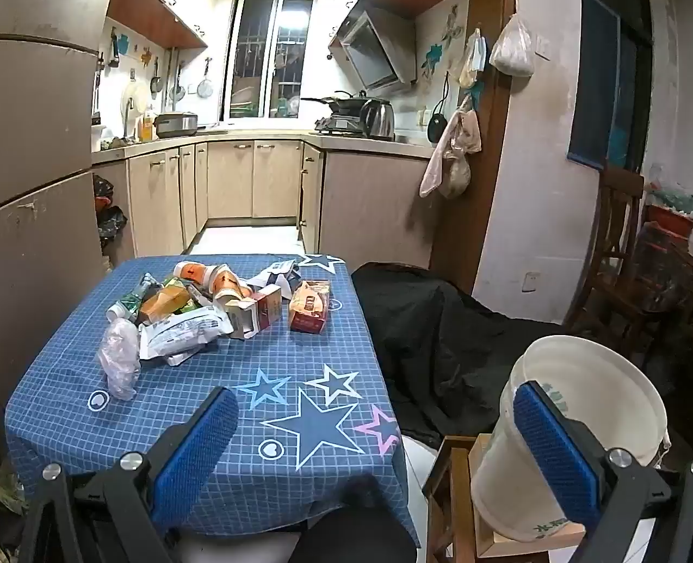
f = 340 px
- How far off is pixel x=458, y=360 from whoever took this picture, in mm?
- 979 mm from the camera.
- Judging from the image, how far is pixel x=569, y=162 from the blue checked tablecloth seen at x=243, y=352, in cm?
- Straight line: 134.9 cm.
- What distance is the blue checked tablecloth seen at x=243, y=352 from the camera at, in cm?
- That's 45.7 cm.
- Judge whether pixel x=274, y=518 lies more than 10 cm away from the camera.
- Yes
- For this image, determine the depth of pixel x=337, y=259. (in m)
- It's roughly 0.798 m from the lens.
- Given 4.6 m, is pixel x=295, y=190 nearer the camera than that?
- Yes
